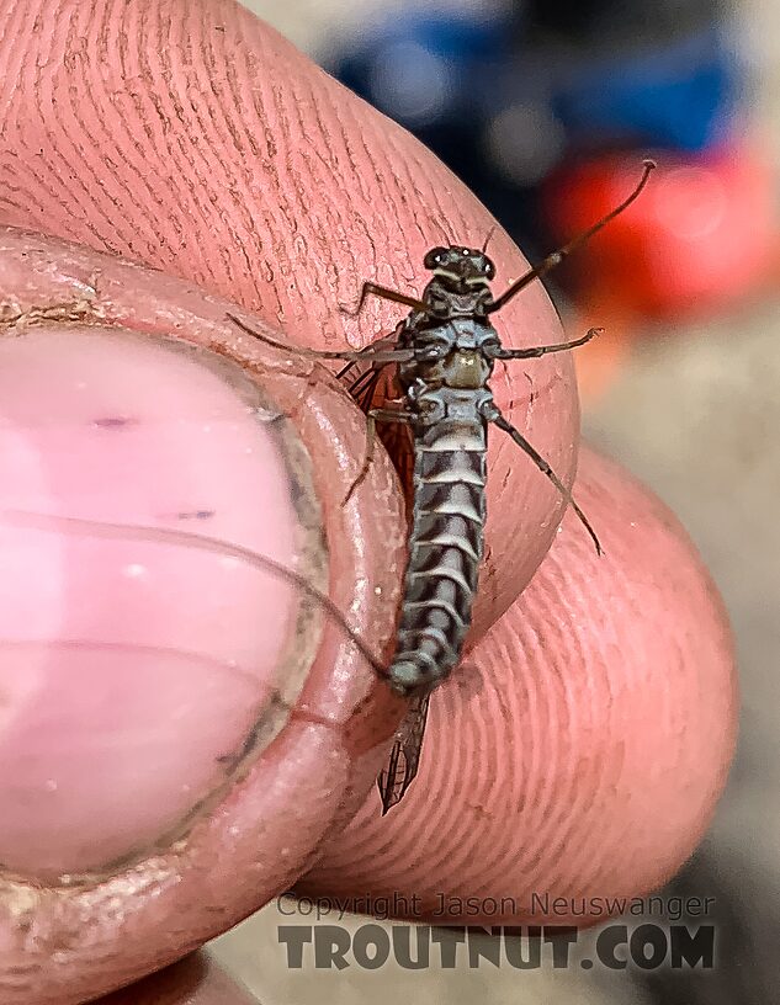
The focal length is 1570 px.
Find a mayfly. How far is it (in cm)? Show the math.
Location: (446, 461)
Opposite edges: (387, 811), (471, 249)
Span in the image = sqrt((471 - 387)**2 + (811 - 249)**2) = 568 px
Real span ~ 1.2 cm
Depth = focal length * real span / span in the image = 1570 * 1.2 / 568 = 3.3 cm
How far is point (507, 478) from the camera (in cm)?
3.7
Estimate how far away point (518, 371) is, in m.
0.037
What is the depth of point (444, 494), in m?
0.032
